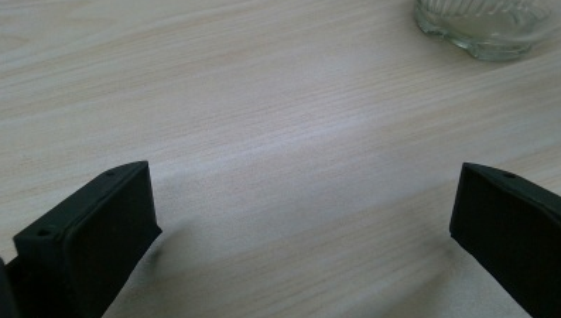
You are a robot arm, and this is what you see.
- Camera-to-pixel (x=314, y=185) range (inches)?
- 4.4 inches
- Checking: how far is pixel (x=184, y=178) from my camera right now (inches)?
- 4.5 inches
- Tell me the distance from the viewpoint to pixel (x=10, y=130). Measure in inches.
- 4.8 inches
